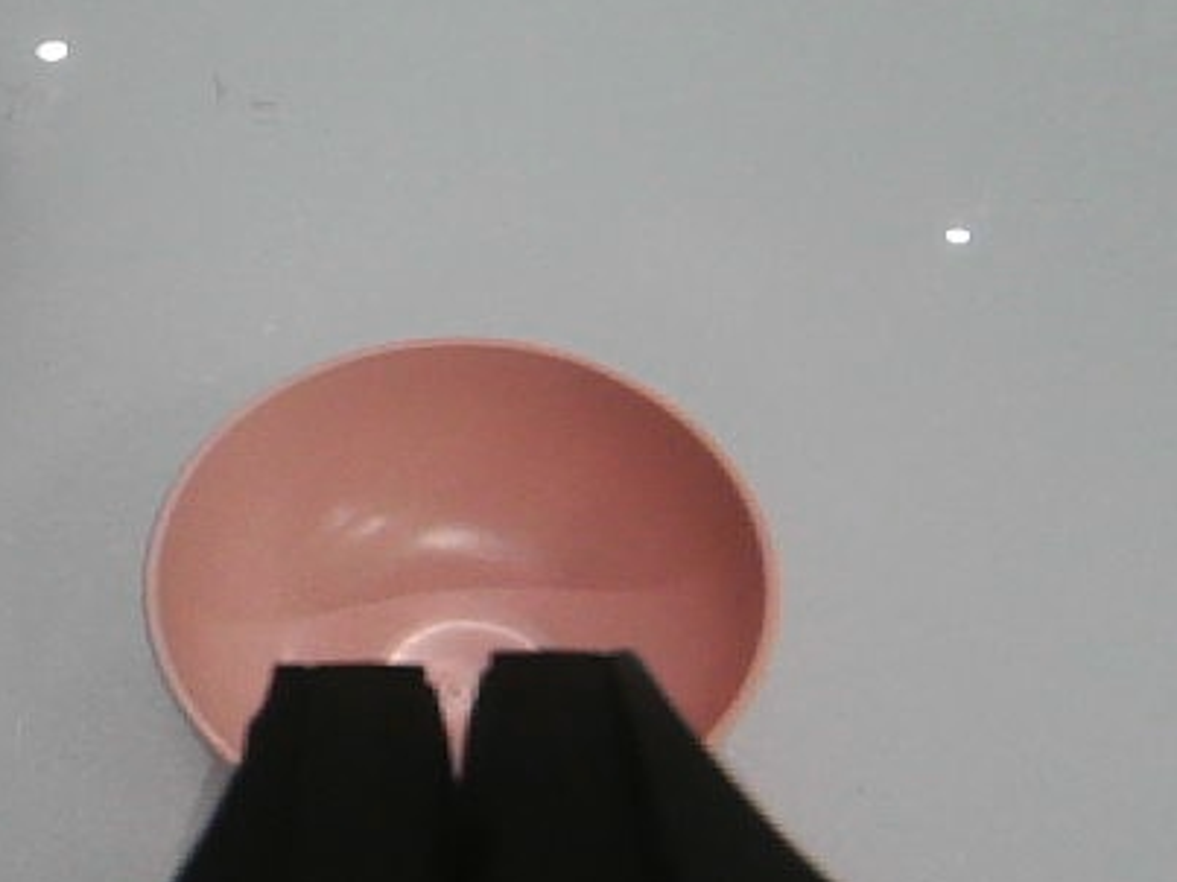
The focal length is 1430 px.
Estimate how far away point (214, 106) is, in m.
0.544
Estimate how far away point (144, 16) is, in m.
0.590
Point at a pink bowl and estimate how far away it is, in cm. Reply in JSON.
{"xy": [427, 503], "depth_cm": 39.4}
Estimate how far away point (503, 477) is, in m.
0.394
